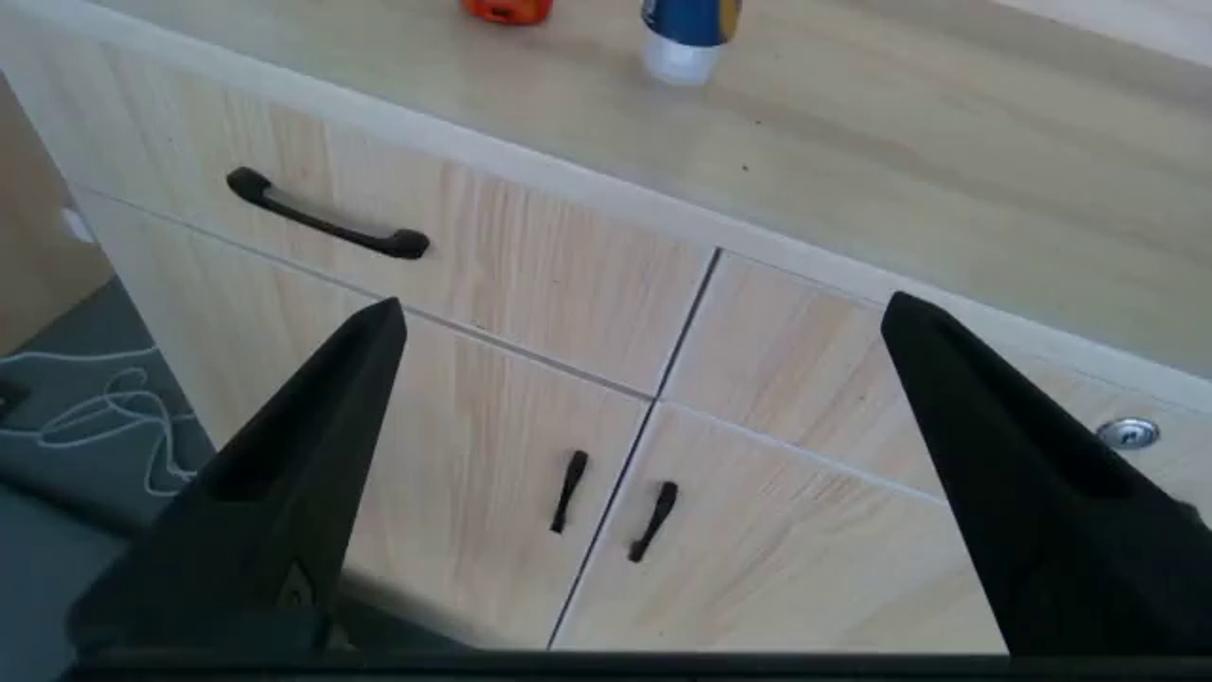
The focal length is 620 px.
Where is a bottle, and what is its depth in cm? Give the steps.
Pixel: (678, 57)
Endpoints: (648, 42), (726, 42)
Apparent span = 726 - 648 = 78 px
Real span: about 4.5 cm
Distance = focal length * real span / apparent span = 620 * 4.5 / 78 = 35.8 cm
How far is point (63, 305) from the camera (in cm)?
128.4
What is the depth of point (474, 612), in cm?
96.7
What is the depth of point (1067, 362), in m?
0.311
